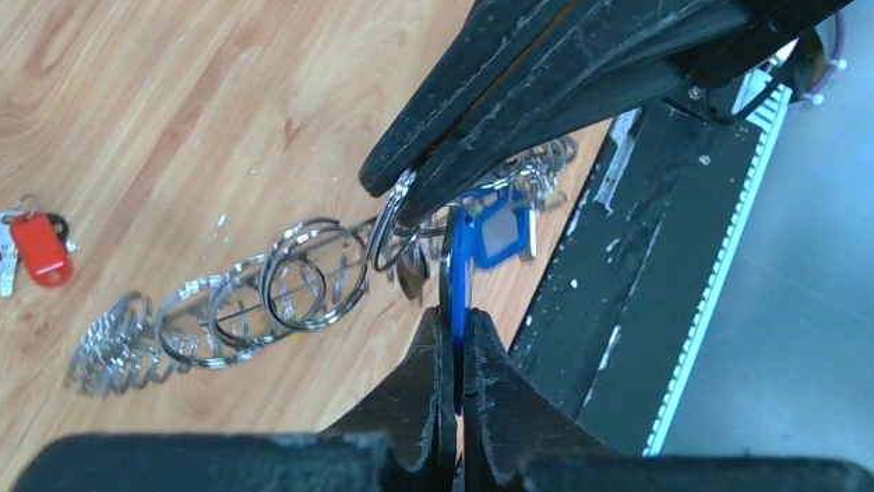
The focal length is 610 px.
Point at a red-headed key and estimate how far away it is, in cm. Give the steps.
Pixel: (45, 255)
Edges: (24, 214), (59, 286)
Size in pixels = √((59 - 24)² + (286 - 214)²) = 80 px
Physical size ≈ 4.8 cm
Depth = focal length · physical size / size in pixels = 610 · 4.8 / 80 = 36.6 cm
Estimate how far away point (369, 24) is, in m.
0.439
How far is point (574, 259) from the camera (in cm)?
44.4
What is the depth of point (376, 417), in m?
0.084
